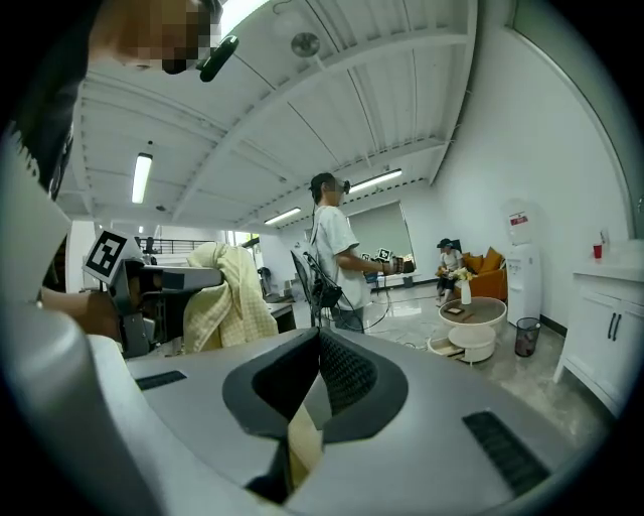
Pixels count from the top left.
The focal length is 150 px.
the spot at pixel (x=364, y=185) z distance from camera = 2.83 meters
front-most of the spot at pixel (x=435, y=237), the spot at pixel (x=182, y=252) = the spot at pixel (x=435, y=237)
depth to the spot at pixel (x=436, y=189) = 3.30 meters
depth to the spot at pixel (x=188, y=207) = 2.71 meters
